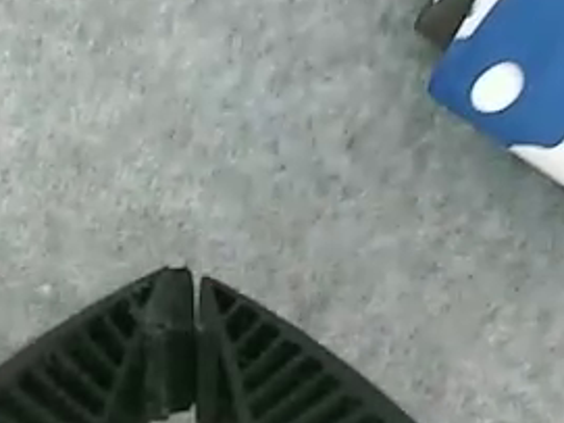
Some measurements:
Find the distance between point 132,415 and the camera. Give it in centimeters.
approx. 11.6cm
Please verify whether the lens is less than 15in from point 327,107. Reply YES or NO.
YES
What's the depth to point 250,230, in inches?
approx. 9.8in
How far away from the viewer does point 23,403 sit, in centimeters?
approx. 10.2cm
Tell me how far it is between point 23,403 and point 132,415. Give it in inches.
approx. 0.7in
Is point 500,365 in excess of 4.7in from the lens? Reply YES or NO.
YES
